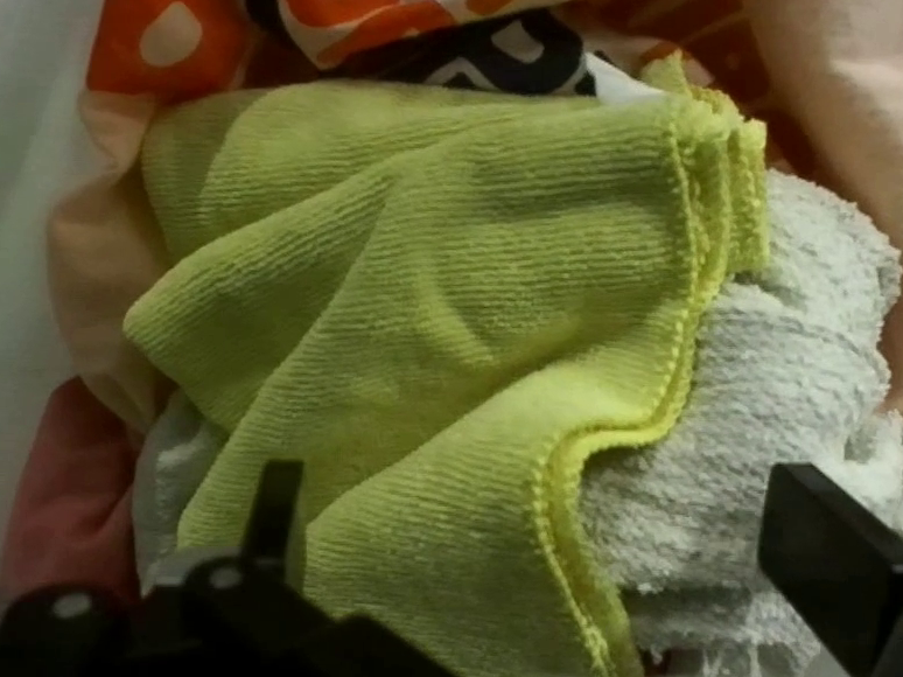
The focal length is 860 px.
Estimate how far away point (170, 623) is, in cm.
11.2
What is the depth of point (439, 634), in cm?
18.9
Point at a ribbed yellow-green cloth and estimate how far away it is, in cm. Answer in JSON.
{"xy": [457, 253], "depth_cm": 18.9}
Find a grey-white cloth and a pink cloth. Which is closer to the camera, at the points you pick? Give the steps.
Grey-white cloth: at (789, 372), depth ≈ 16.7 cm
Pink cloth: at (69, 542), depth ≈ 26.1 cm
Depths: 16.7 < 26.1
Closer to the camera: grey-white cloth
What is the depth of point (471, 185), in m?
0.188
